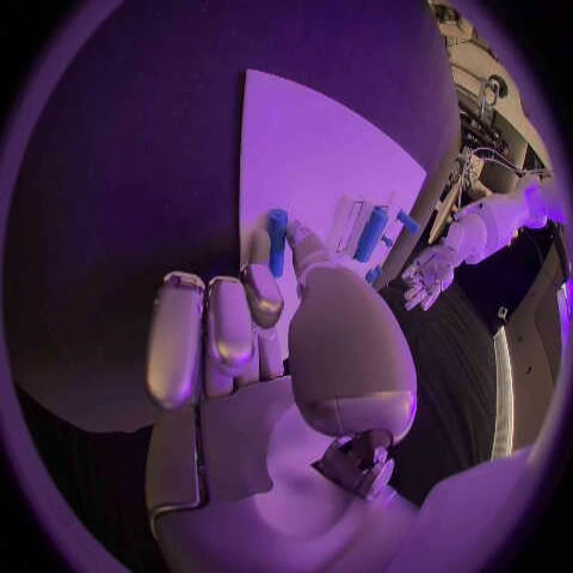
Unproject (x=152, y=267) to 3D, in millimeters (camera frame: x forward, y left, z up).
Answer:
(95, 95, 10)

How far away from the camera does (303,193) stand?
0.423ft

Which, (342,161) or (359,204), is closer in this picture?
(342,161)

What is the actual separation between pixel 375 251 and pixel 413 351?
100.5 centimetres

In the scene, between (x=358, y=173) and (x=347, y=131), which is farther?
(x=358, y=173)

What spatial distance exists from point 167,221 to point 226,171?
0.150ft

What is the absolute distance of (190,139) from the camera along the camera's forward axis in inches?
2.62

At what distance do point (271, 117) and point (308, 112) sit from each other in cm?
3.0

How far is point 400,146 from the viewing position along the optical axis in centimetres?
15.5

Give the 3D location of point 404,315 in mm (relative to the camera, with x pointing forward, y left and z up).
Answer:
(1011, -910, -180)

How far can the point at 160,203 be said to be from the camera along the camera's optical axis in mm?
77

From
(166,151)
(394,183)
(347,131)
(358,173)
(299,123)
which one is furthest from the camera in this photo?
(394,183)

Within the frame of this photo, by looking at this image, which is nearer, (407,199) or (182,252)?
(182,252)

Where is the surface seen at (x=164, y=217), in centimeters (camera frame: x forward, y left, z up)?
(8.3, 7.5, 3.4)

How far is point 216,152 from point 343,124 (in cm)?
10.6

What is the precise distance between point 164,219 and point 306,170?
0.107 m

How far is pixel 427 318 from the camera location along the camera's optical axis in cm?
107.6

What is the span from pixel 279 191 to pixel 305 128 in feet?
0.142

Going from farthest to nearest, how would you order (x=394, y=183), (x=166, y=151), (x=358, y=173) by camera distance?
(x=394, y=183) > (x=358, y=173) > (x=166, y=151)

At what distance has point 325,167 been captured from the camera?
12.4 cm

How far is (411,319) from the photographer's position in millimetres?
1010

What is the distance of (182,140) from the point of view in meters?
0.064

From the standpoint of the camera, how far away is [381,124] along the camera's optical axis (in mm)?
123
